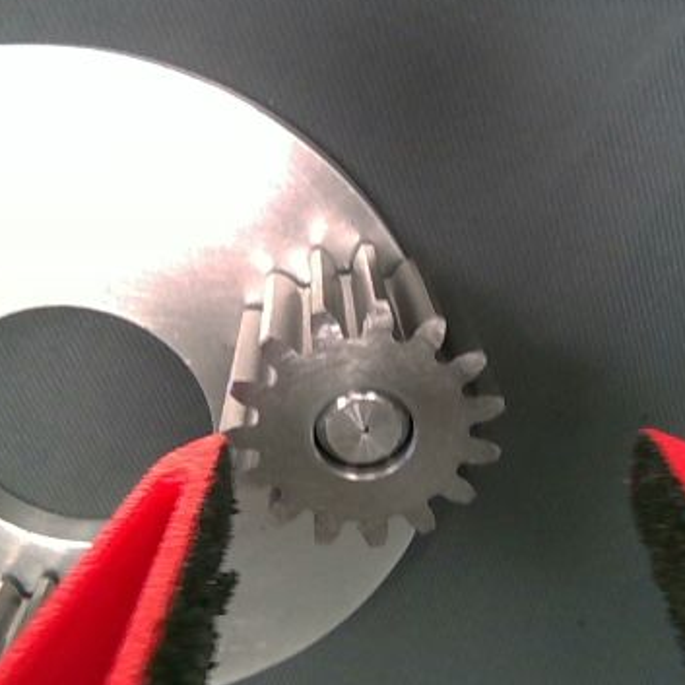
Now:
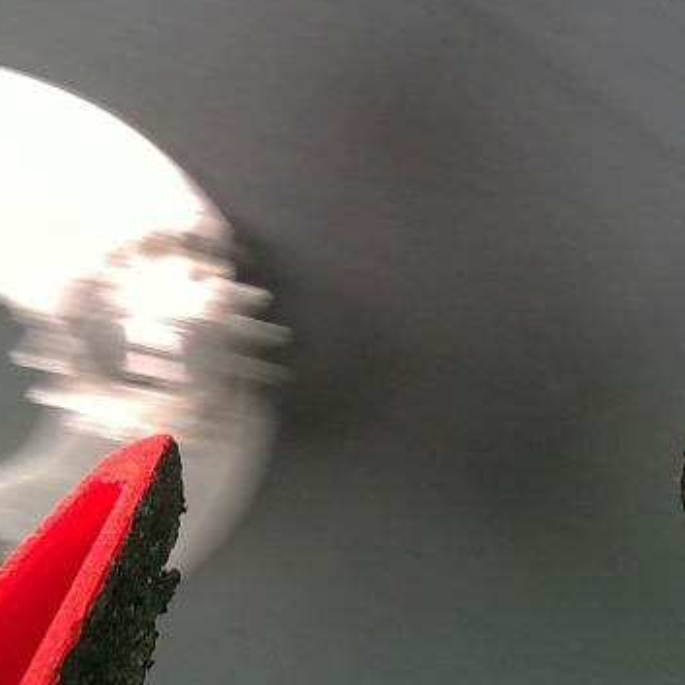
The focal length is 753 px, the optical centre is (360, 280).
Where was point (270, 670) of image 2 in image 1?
out of view
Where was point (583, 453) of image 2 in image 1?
out of view
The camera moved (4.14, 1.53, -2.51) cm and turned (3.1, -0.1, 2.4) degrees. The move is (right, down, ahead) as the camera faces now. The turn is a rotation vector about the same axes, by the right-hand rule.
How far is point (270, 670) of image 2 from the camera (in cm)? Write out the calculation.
In image 1: out of view, so can't triangulate
Depth ≈ 19.8 cm
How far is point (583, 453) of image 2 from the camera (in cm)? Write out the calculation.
In image 1: out of view, so can't triangulate
Depth ≈ 18.7 cm
